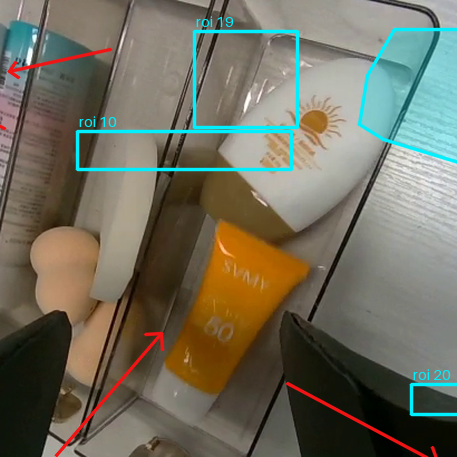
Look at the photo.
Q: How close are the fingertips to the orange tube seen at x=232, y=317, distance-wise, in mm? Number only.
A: 66
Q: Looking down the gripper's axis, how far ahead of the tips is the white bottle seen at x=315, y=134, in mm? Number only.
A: 87
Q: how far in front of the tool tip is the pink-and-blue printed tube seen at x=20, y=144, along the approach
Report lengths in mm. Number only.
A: 113
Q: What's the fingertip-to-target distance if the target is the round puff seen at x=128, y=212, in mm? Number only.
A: 52
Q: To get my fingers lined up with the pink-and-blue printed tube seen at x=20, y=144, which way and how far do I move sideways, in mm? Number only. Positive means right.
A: -84
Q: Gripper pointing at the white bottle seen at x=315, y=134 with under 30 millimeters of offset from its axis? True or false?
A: false
